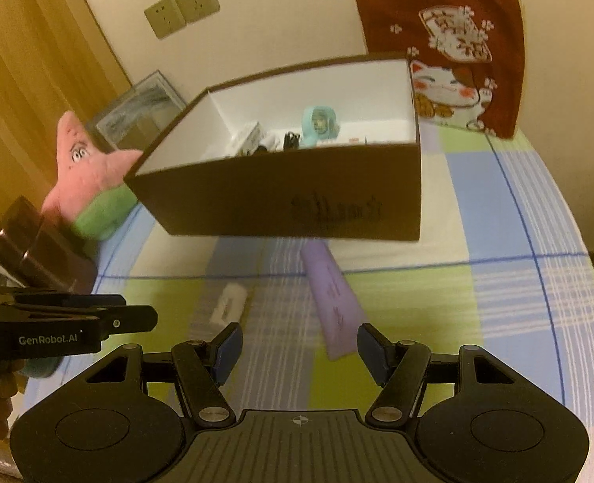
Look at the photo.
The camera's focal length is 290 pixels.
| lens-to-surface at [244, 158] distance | 248 millimetres. |
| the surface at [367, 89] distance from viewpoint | 394 millimetres. |
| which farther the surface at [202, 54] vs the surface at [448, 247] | The surface at [202, 54]. |
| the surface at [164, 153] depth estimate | 390 millimetres. |
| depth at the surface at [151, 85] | 558 millimetres. |
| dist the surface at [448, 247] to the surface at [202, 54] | 620 millimetres. |
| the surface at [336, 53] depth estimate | 512 millimetres. |
